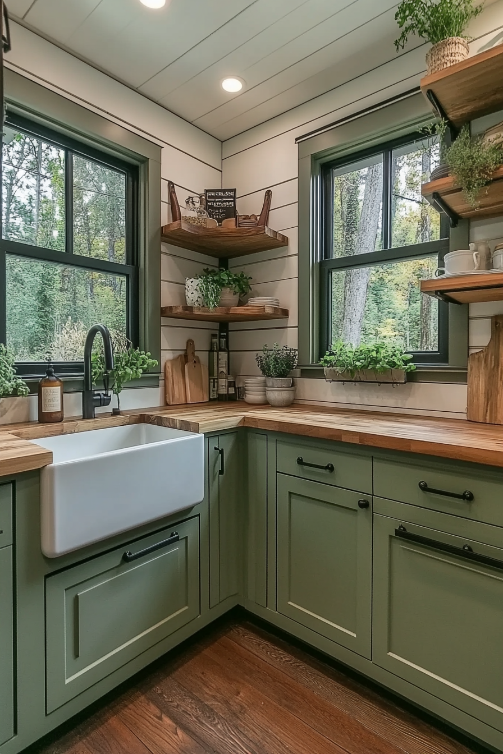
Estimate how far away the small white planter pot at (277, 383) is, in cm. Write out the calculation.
Edges: (265, 382), (292, 382)
Physical size ≈ 15.1 cm
Apparent size = 292 - 265 = 27 px
Focal length ≈ 420 px
Distance = focal length × physical size / apparent size = 420 × 15.1 / 27 = 234.9 cm
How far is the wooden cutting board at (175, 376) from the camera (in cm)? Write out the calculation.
Edges: (174, 357), (176, 405)
Physical size ≈ 27.9 cm
Apparent size = √((176 - 174)² + (405 - 357)²) = 48 px
Distance = focal length × physical size / apparent size = 420 × 27.9 / 48 = 244.1 cm
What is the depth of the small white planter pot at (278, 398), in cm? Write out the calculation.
Edges: (266, 396), (294, 396)
Physical size ≈ 15.9 cm
Apparent size = 294 - 266 = 28 px
Distance = focal length × physical size / apparent size = 420 × 15.9 / 28 = 238.5 cm
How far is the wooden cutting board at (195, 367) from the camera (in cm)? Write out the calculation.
Edges: (191, 339), (194, 403)
Physical size ≈ 38.9 cm
Apparent size = √((194 - 191)² + (403 - 339)²) = 64 px
Distance = focal length × physical size / apparent size = 420 × 38.9 / 64 = 255.3 cm
